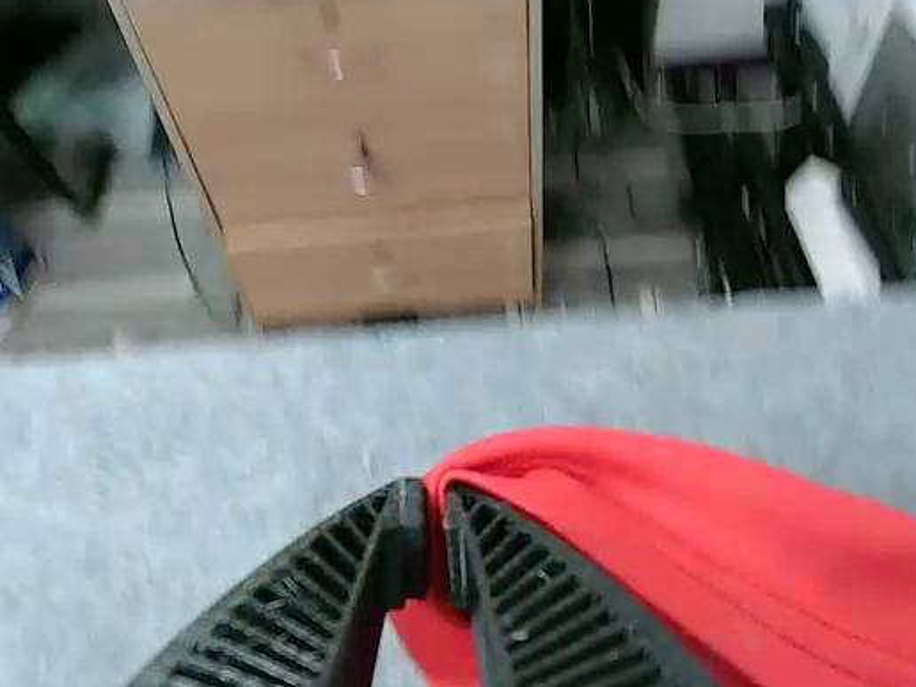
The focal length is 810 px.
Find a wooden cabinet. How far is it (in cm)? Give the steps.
Pixel: (361, 112)
Edges: (173, 139), (540, 139)
Size in the image = 540 - 173 = 367 px
Real size ≈ 51.3 cm
Distance = focal length * real size / size in the image = 810 * 51.3 / 367 = 113.2 cm
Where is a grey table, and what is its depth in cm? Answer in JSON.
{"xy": [130, 487], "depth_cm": 47.0}
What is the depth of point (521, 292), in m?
1.37
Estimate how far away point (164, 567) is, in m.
0.43
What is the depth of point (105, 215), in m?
1.80
